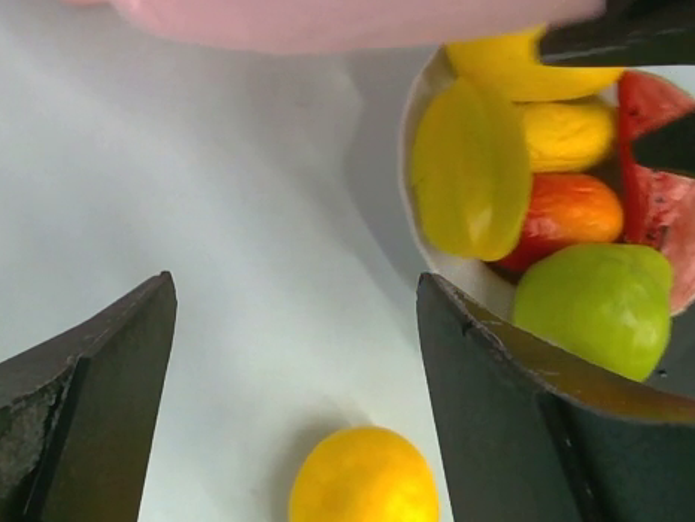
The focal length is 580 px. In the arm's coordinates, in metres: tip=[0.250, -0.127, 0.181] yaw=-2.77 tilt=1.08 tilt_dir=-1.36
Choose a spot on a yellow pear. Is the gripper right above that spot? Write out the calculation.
Yellow pear: at (364, 501)
Where the gripper would land: (207, 307)
Offset right in the image ~ 0.066 m
Offset up in the image ~ -0.090 m
Image right, in the arm's axes = (cos(yaw), sin(yaw)) = (cos(-2.77), sin(-2.77)) = (-0.932, -0.363)
Image up, in the arm's axes = (-sin(yaw), cos(yaw)) = (0.363, -0.932)
Move = offset right * image right + offset up * image up = 0.066 * (-0.932, -0.363) + (-0.090) * (0.363, -0.932) = (-0.094, 0.060) m
Target = tip + move = (0.250, -0.127) + (-0.094, 0.060) = (0.156, -0.067) m
Length of the move = sqrt((-0.094)**2 + 0.060**2) = 0.112 m
Lined up (within 0.02 m)? 0.112 >= 0.02, so no
